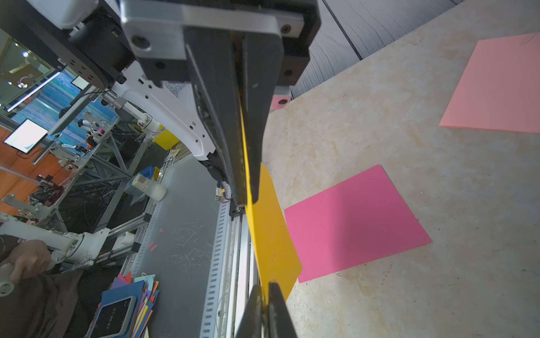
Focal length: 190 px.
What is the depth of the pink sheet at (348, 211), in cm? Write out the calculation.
Real size ≈ 14.0 cm
Edges: (340, 183), (365, 262)
Size in pixels = √((365 - 340)² + (262 - 183)²) = 83 px
Depth = focal length · real size / size in pixels = 190 · 14.0 / 83 = 32.0 cm
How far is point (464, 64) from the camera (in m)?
0.364
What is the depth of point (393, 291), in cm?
25.9
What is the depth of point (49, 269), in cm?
68.8
